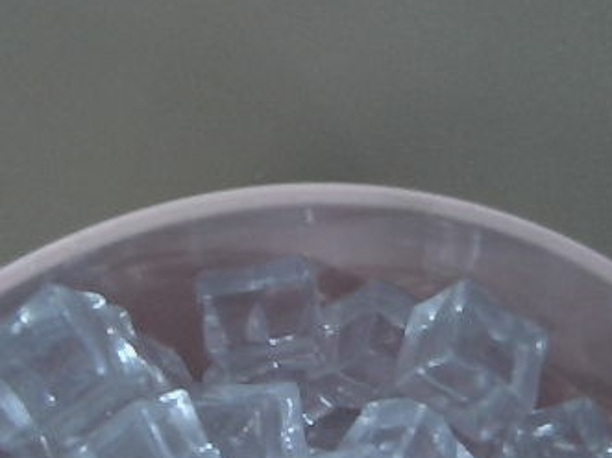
width of the ice @ (470, 357): 3 cm.
sensor-to-ice @ (470, 357) distance: 18 cm.
